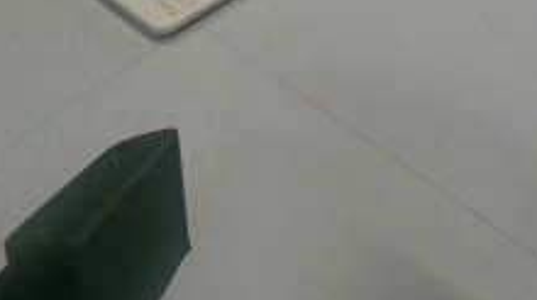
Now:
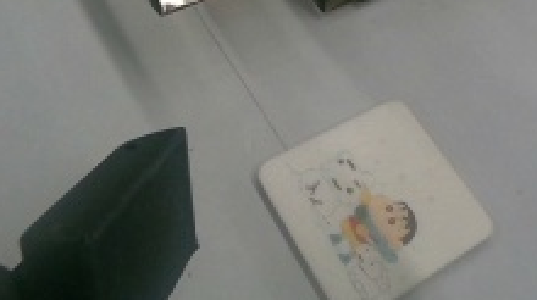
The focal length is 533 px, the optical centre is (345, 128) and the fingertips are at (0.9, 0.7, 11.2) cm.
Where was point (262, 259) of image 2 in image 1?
[77, 12]
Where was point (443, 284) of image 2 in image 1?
[245, 2]
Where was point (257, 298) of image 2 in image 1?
[77, 36]
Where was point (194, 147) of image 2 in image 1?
out of view
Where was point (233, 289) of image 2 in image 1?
[53, 35]
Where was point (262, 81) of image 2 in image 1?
out of view
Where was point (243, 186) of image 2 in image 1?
out of view
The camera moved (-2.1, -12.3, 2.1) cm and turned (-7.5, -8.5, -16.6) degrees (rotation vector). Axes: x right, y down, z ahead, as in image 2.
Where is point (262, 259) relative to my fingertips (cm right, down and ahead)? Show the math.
Match in image 1: (77, 12)
Lens distortion: small
Corrected for the turn = (77, 12) rotated by (7.5, 8.5, 16.6) degrees = (212, -115)
Disparity in y = -115 − 259 = -374 px
Pixels from centre = -115 − 128 = -243 px
Depth = (focal length × move down − pixels from centre × move ahead) ÷ disparity = (533 × (-12.3) − (-243) × 2.1) ÷ (-374) = (-6555.9 − (-510.3)) ÷ (-374) = -6045.6 ÷ (-374) = 16.2 cm
Right of the camera = (x − centre x) × depth ÷ focal length = (262 − 345) × 16.2 ÷ 533 = -2.5 cm
Down from the camera = (y − centre y) × depth ÷ focal length = (259 − 128) × 16.2 ÷ 533 = 4.0 cm
From the fingertips = (right, down, depth) − fingertips = (-2.5, 4.0, 16.2) − (0.9, 0.7, 11.2) = (-3.4, 3.3, 5.0) cm
Between the fingers? no
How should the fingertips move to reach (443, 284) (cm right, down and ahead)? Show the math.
Match in image 1: (245, 2)
Lens distortion: small
Corrected for the turn = (245, 2) rotated by (7.5, 8.5, 16.6) degrees = (373, -85)
Disparity in y = -85 − 284 = -369 px
Pixels from centre = -85 − 128 = -213 px
Depth = (focal length × move down − pixels from centre × move ahead) ÷ disparity = (533 × (-12.3) − (-213) × 2.1) ÷ (-369) = (-6555.9 − (-447.3)) ÷ (-369) = -6108.6 ÷ (-369) = 16.6 cm
Right of the camera = (x − centre x) × depth ÷ focal length = (443 − 345) × 16.6 ÷ 533 = 3.1 cm
Down from the camera = (y − centre y) × depth ÷ focal length = (284 − 128) × 16.6 ÷ 533 = 4.9 cm
From the fingertips = (right, down, depth) − fingertips = (3.1, 4.9, 16.6) − (0.9, 0.7, 11.2) = (2.2, 4.2, 5.4) cm
Between the fingers? no
